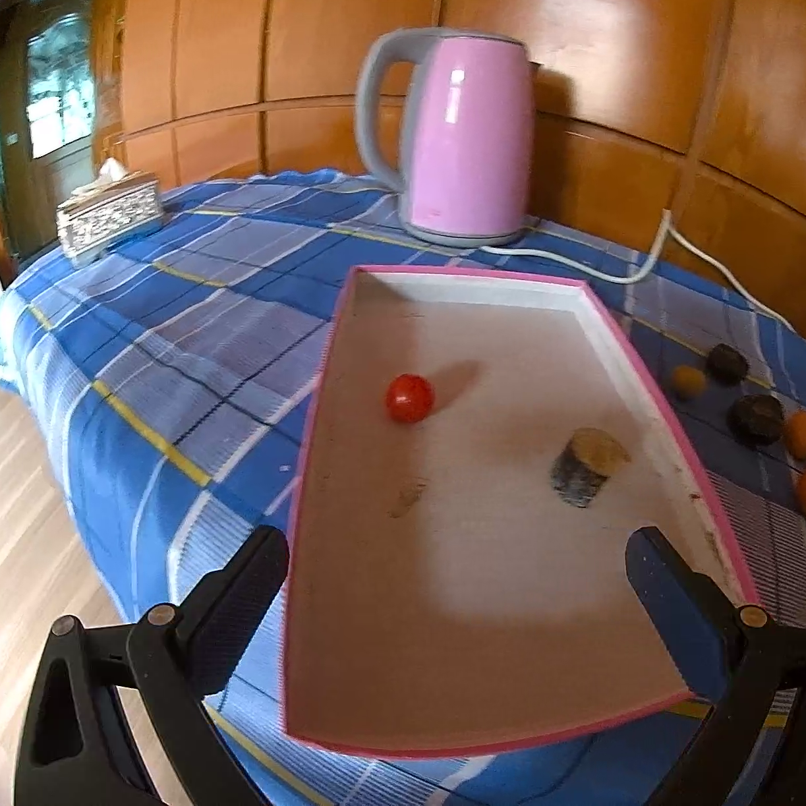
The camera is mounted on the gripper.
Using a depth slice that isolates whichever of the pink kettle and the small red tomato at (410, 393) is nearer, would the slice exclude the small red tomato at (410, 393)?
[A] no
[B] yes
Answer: A
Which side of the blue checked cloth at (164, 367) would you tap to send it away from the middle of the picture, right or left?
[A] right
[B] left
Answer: A
